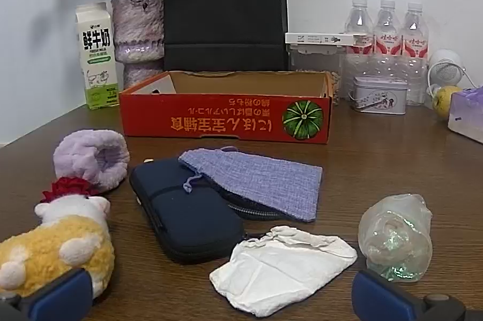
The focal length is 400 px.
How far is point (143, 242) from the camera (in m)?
0.35
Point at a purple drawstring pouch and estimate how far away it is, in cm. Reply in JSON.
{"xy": [286, 186], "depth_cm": 39.8}
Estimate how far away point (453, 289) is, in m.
0.27
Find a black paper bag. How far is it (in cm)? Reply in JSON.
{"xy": [223, 0], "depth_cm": 74.3}
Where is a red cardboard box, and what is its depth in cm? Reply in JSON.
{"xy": [280, 107], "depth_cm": 56.0}
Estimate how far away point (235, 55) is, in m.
0.78
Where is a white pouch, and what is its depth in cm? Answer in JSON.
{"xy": [268, 273], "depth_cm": 28.9}
